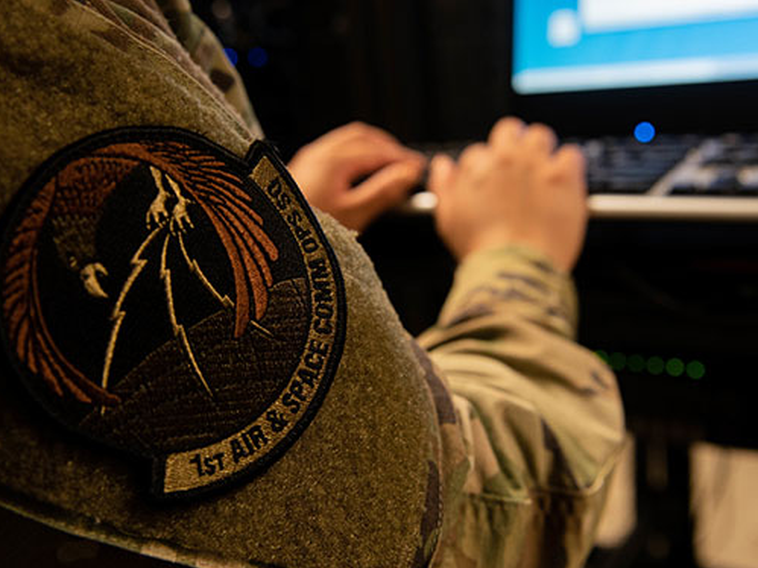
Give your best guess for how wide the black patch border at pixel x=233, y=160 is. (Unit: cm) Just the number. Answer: 9.6
